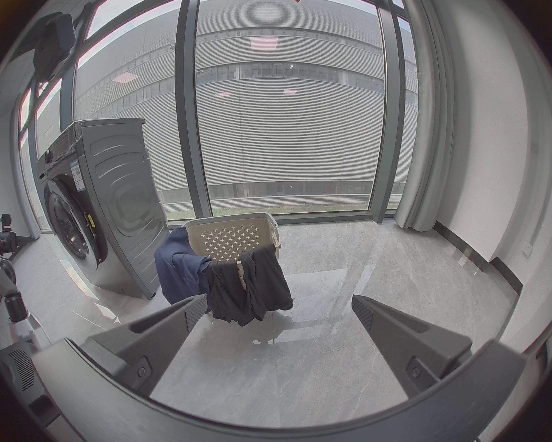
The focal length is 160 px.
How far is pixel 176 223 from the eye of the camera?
3.937 feet

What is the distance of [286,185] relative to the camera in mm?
1187

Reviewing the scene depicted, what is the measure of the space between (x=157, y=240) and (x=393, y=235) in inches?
63.97

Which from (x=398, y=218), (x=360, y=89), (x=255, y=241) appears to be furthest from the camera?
(x=398, y=218)

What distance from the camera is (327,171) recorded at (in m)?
1.157

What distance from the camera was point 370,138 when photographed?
103.6 cm

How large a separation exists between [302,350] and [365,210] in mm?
1288

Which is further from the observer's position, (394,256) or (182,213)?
(182,213)

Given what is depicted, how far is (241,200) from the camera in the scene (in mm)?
1216

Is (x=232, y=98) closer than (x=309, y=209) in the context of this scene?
Yes

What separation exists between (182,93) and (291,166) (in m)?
0.882

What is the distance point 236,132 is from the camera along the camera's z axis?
3.167 ft

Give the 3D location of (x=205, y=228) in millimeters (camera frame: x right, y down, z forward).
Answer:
(-304, 30, 631)

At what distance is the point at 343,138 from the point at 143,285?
154.3 cm

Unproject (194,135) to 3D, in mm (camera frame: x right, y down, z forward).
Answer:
(-543, -567, 875)

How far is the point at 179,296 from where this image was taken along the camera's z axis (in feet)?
1.307

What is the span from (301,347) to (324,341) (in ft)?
0.296

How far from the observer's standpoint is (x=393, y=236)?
105.6 cm

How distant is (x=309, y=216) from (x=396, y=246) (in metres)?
0.706

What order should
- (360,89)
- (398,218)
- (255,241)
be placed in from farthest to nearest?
(398,218), (360,89), (255,241)

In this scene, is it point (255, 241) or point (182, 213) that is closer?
point (255, 241)

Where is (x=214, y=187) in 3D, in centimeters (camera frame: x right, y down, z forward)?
(-47.8, -26.1, 114.4)

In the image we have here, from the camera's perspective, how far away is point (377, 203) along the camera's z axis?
1.205 m
